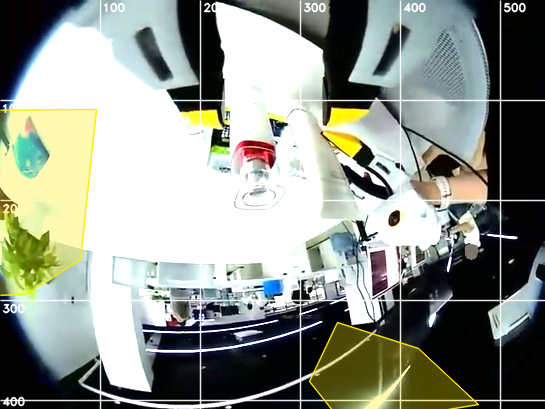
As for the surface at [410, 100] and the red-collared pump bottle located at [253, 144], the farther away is the surface at [410, 100].
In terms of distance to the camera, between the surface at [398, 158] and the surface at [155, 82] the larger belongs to the surface at [398, 158].
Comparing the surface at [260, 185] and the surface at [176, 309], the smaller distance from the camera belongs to the surface at [260, 185].
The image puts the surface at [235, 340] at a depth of 4299 mm.
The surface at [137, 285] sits 1312 mm from the camera.
